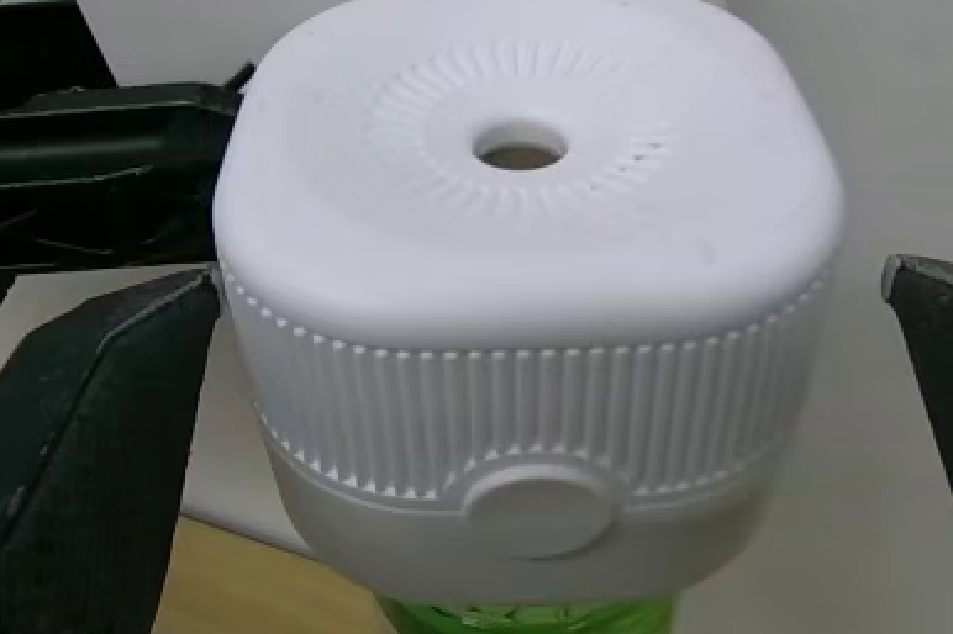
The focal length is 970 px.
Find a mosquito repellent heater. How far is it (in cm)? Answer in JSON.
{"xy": [522, 245], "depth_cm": 7.8}
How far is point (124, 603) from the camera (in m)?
0.074
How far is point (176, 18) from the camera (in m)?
0.132
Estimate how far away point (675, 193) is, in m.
0.082
